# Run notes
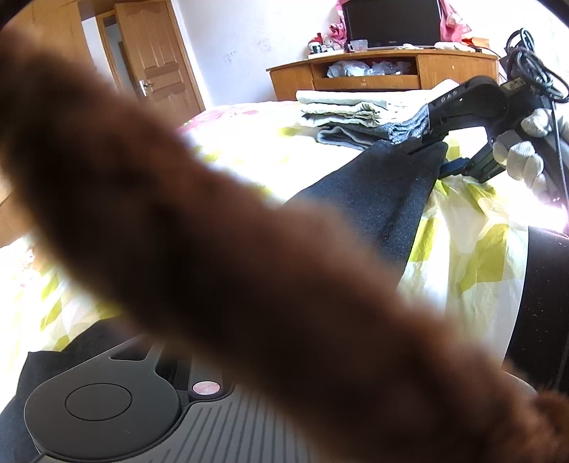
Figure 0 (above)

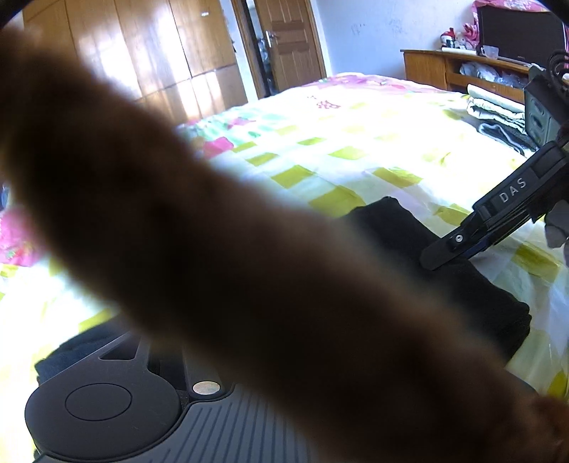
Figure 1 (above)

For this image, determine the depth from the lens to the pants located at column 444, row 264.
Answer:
The pants located at column 444, row 264 sit about 0.16m away.
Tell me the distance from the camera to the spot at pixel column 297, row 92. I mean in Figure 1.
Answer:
I'd say 1.01m.
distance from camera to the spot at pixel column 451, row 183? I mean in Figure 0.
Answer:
That's 0.26m.
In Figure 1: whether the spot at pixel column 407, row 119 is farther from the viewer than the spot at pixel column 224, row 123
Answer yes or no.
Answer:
No.
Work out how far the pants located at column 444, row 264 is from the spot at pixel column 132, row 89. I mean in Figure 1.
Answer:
Straight line: 2.36m.
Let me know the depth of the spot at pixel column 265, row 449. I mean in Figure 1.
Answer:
Close to 0.04m.
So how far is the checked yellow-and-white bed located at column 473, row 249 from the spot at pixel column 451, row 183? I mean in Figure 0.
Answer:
Roughly 0.12m.
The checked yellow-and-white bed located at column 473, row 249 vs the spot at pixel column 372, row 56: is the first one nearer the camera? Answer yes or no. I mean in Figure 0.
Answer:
Yes.
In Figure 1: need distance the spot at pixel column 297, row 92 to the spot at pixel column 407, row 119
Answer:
That's roughly 0.68m.
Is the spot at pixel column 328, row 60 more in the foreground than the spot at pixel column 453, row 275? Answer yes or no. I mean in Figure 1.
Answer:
No.
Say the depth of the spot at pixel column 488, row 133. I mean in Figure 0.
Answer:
Estimated at 0.20m.
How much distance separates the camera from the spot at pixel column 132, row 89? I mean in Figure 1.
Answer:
Approximately 1.61m.
